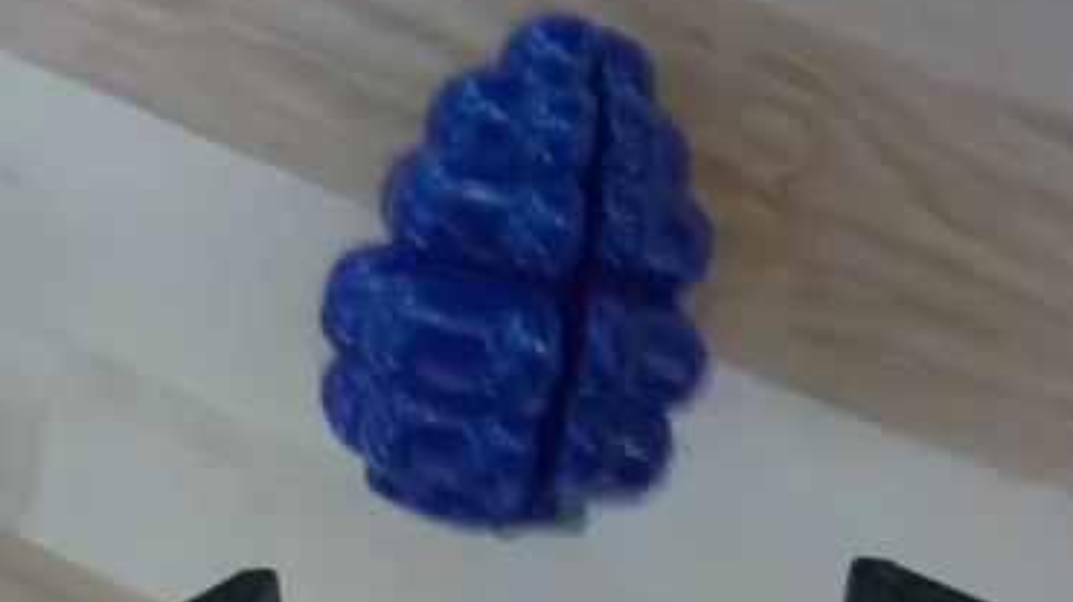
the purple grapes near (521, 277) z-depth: 11 centimetres
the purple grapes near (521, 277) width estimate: 4 centimetres
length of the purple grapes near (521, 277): 6 centimetres
